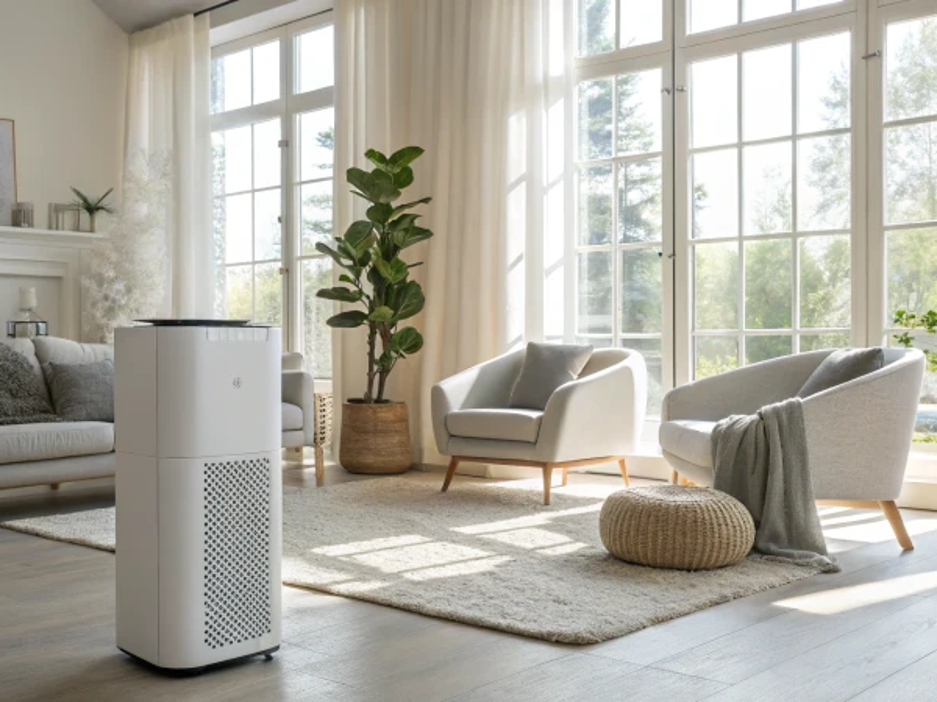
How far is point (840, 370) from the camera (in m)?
4.10
